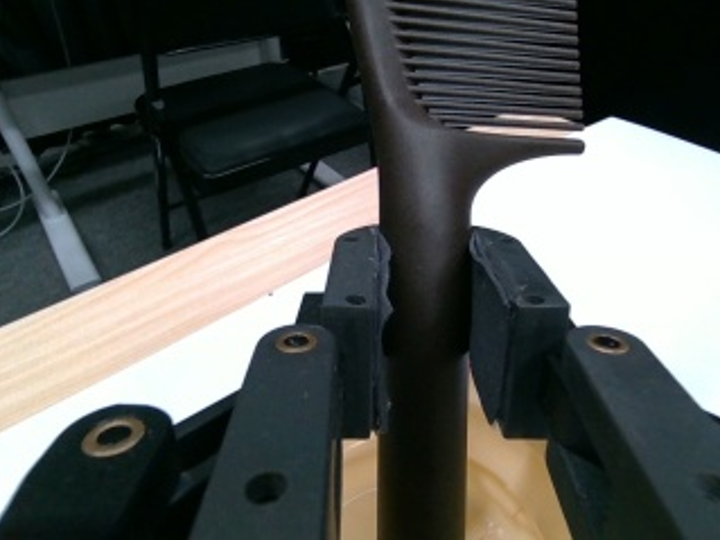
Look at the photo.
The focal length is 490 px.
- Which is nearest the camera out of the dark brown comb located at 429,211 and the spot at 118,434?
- The spot at 118,434.
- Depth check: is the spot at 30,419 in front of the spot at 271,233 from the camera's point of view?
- Yes.
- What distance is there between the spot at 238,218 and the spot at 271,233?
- 107.5 centimetres.
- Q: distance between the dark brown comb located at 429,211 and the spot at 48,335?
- 28.7 centimetres.
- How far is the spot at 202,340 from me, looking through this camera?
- 26.8 centimetres.
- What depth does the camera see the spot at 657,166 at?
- 40.3 centimetres.
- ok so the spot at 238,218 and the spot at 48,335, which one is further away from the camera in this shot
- The spot at 238,218.
